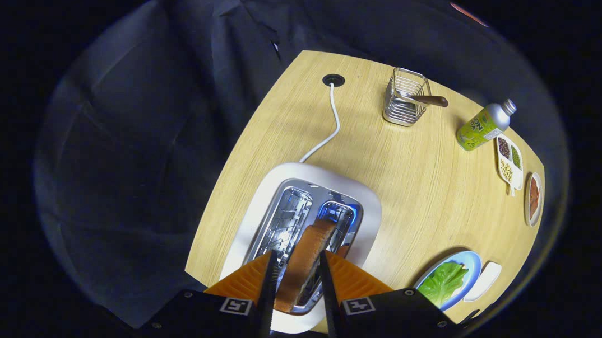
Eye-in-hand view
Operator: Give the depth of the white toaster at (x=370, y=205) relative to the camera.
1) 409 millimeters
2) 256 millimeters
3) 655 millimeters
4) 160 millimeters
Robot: 4
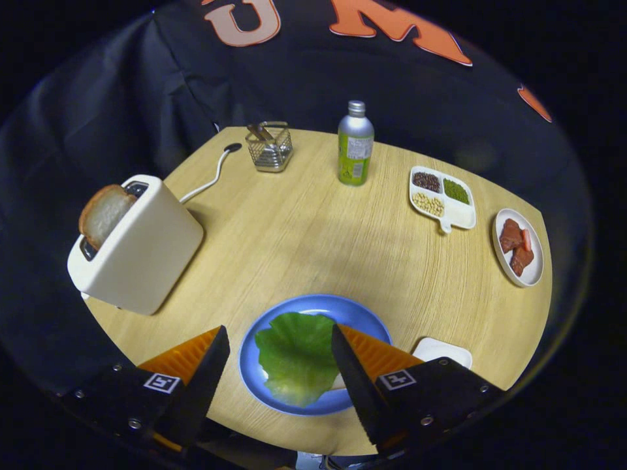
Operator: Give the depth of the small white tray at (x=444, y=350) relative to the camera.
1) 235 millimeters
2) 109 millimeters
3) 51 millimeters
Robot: 1
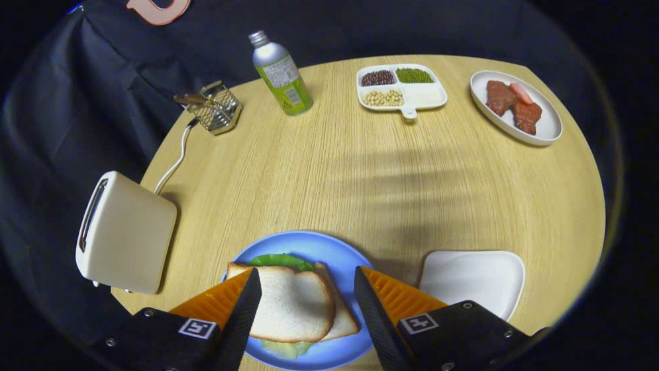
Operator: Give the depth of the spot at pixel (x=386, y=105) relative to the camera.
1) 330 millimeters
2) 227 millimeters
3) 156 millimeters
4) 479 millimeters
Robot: 1
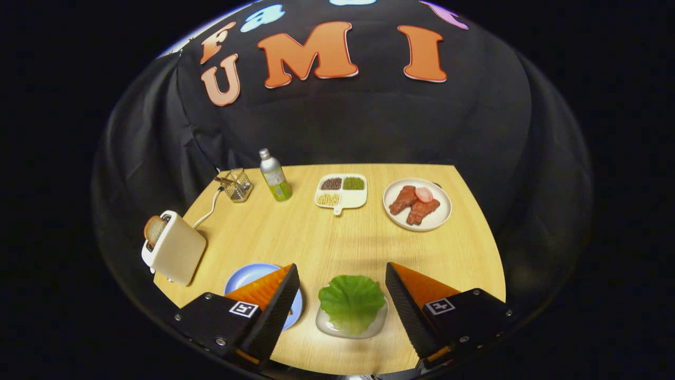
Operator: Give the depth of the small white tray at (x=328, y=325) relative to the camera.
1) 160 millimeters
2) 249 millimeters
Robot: 2
